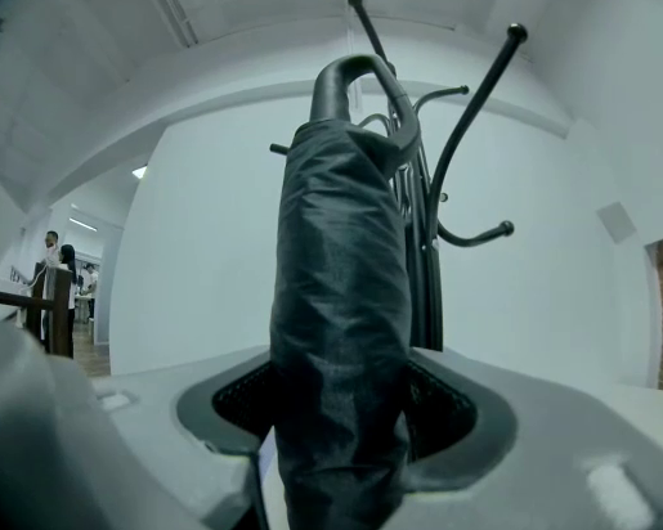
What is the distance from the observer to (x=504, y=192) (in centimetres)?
53.5

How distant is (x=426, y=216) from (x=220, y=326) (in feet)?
1.953

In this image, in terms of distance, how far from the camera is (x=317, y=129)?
0.313ft

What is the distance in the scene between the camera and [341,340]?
75 millimetres

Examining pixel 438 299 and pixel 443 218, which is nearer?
pixel 438 299

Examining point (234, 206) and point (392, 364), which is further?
point (234, 206)

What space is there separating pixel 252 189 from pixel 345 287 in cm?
66.6

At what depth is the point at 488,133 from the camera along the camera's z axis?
0.598m

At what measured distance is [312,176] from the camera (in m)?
0.087

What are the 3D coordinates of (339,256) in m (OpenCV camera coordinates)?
(0.003, -0.003, 0.079)

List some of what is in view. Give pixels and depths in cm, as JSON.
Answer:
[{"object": "umbrella", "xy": [340, 306], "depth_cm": 7.7}, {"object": "stand", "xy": [428, 266], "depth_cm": 17.7}]

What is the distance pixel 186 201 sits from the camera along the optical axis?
64.5 centimetres

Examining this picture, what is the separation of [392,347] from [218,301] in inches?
23.57

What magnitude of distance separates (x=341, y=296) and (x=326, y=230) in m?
0.028

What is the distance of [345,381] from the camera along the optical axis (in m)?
0.073

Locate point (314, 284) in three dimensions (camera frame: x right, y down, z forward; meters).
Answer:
(-0.007, 0.008, 0.080)

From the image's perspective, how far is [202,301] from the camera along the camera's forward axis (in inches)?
21.71

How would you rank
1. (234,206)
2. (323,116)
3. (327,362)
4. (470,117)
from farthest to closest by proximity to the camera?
(234,206) > (470,117) > (323,116) > (327,362)
